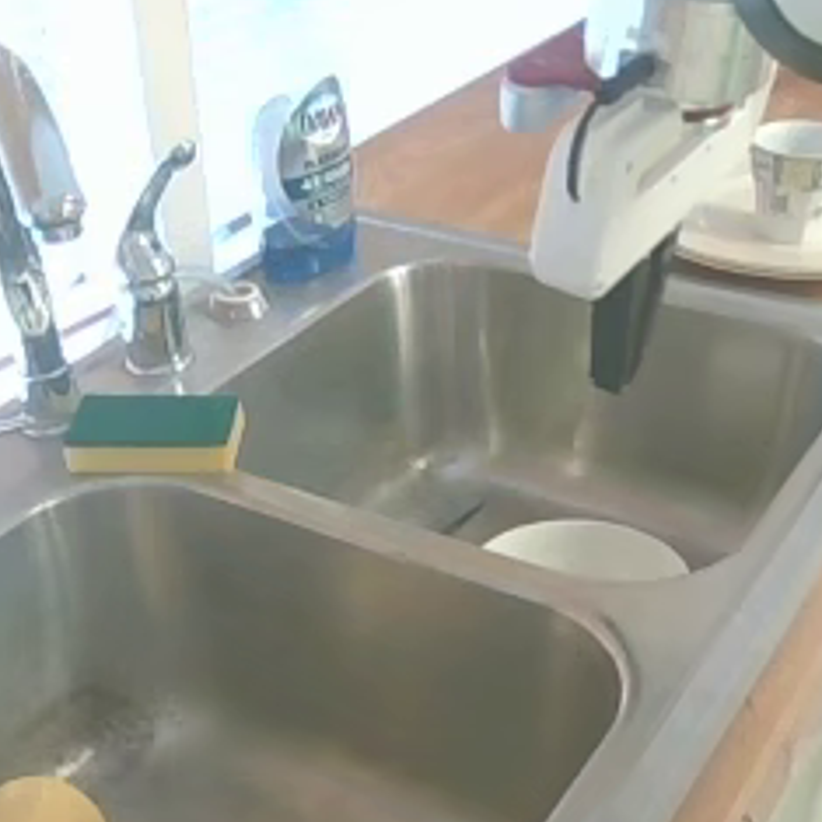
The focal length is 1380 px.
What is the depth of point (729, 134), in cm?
71.5
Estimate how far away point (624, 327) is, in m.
0.72
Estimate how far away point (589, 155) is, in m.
0.60
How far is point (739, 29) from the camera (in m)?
0.61
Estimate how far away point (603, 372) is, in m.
0.74
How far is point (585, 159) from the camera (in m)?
0.60
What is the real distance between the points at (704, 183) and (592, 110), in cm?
14.0
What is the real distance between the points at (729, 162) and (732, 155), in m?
0.005
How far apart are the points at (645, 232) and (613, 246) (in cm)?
3.9
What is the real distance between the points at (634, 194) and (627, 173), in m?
0.03
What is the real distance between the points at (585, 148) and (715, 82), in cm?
7.6
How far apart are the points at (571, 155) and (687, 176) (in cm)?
10.9
